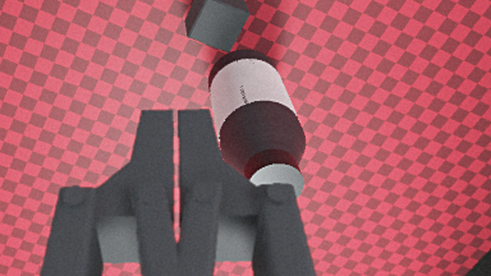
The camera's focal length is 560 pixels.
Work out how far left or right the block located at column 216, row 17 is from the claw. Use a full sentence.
Lining my fingers up with the block located at column 216, row 17 takes a sideways move of 0.026 m right.

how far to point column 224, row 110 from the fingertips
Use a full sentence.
Right now, point column 224, row 110 is 0.198 m from the gripper tips.

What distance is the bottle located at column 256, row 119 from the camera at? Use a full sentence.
The bottle located at column 256, row 119 is at a depth of 0.311 m.

